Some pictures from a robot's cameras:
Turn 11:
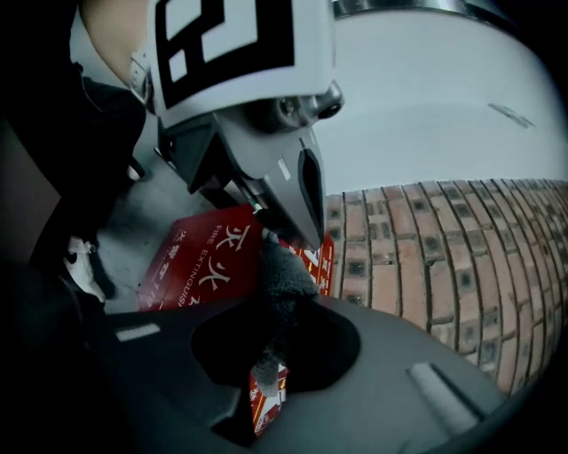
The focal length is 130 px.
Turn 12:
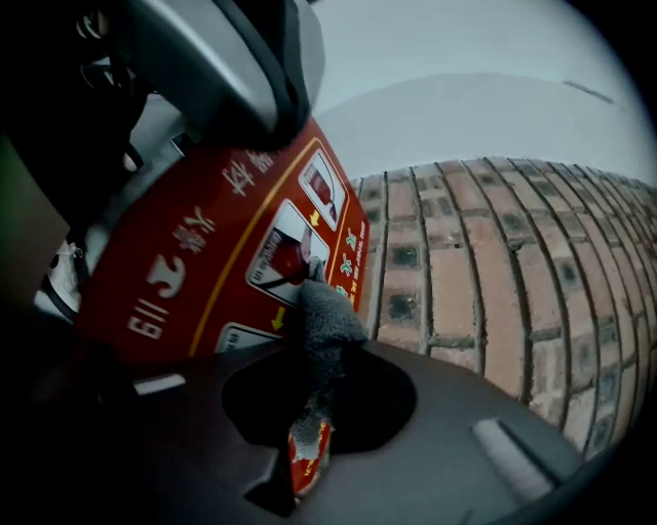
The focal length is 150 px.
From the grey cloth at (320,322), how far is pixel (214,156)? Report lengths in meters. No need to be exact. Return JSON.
{"value_m": 0.11}
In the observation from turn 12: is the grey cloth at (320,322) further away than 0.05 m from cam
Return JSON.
{"value": true}
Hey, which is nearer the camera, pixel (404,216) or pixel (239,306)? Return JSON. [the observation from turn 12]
{"value": "pixel (239,306)"}
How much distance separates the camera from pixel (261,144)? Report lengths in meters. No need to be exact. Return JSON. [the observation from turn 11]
{"value_m": 0.07}
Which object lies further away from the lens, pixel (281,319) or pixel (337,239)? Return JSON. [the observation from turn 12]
{"value": "pixel (337,239)"}
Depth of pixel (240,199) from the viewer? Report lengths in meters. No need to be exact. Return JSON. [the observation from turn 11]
{"value_m": 0.60}
